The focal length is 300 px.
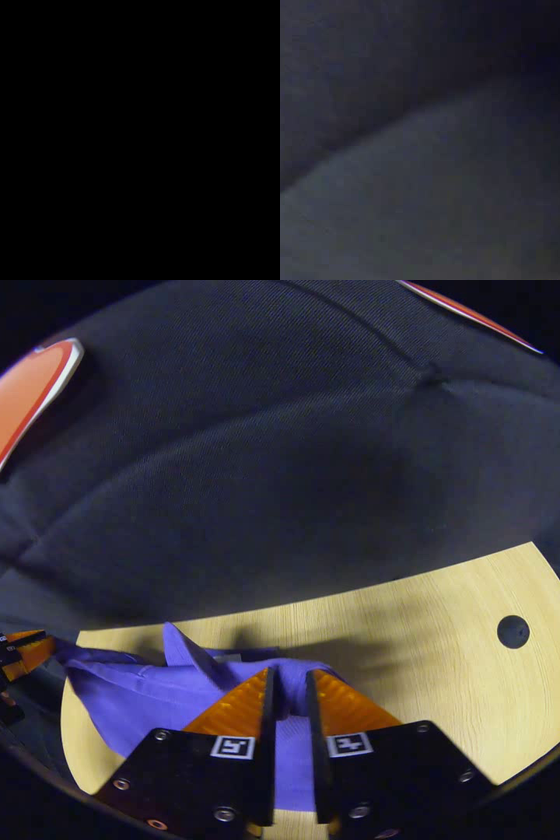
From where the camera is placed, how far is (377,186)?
0.690 ft

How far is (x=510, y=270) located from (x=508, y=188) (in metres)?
0.155

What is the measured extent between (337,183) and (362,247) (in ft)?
0.313

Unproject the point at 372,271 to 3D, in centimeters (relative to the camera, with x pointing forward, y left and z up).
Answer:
(30.3, 6.7, -15.2)

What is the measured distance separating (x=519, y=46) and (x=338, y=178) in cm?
15.1

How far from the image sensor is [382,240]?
258mm

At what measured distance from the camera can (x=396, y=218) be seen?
23.3 cm

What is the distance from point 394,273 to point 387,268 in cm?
1.3

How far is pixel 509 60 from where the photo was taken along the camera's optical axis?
140 millimetres

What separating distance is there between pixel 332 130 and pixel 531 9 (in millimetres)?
133

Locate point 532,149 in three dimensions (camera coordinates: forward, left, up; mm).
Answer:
(173, -69, -6)

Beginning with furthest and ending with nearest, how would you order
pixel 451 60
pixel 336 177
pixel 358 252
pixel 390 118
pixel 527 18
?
pixel 358 252 → pixel 336 177 → pixel 390 118 → pixel 451 60 → pixel 527 18

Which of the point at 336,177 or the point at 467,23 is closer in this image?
the point at 467,23

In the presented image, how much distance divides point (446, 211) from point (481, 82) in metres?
0.118

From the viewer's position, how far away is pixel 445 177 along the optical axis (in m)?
0.197

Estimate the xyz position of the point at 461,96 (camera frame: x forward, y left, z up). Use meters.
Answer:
(0.158, -0.021, 0.026)

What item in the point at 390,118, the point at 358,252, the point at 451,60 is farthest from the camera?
the point at 358,252

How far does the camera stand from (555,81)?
5.55 inches

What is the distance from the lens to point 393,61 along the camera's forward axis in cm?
15.2

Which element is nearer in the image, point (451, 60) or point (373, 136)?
point (451, 60)

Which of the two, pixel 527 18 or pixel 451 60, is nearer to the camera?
pixel 527 18

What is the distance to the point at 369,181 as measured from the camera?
20.9cm

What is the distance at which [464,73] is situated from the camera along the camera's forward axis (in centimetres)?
14.9
